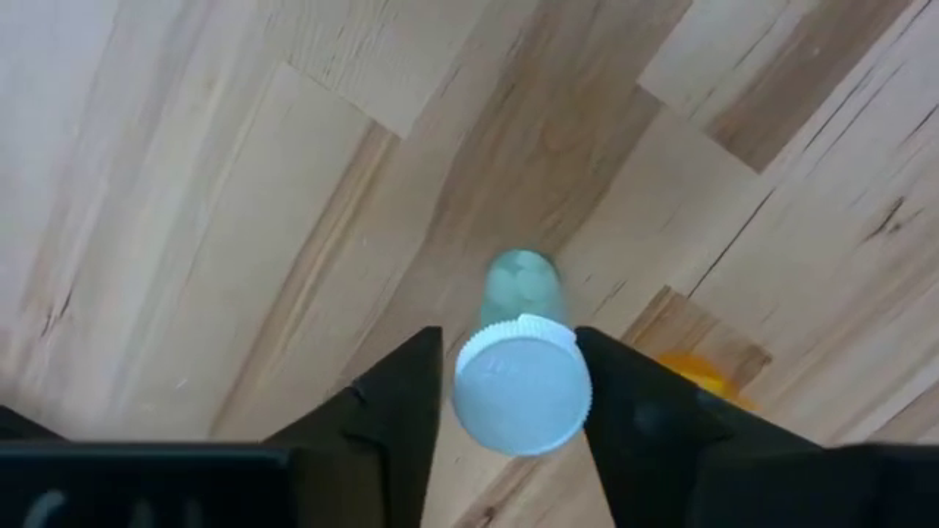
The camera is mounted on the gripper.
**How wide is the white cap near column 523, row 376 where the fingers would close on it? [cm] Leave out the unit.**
2.5

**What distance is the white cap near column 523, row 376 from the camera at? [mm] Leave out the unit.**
83

